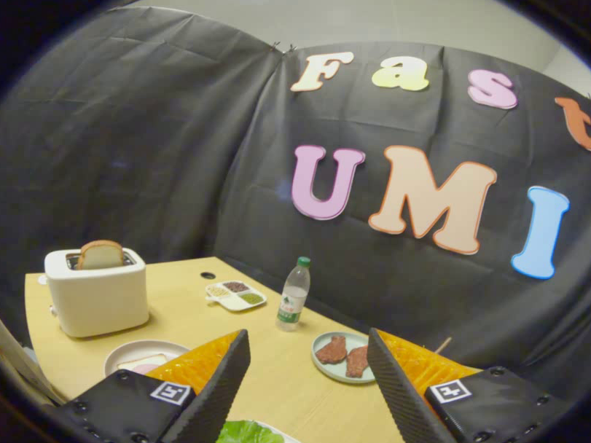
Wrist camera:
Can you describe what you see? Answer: I see a light wooden table with a white toaster, a bottle, and several dishes of food, in front of a dark curtain decorated with colorful letters, with two orange-and-black gripper fingers in the foreground.
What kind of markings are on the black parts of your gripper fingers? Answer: They have square black-and-white markers on them.
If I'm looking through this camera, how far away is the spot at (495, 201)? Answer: 507 mm
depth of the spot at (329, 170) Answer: 819 mm
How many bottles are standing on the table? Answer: There is one bottle on the table.
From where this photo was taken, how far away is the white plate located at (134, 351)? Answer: 298 mm
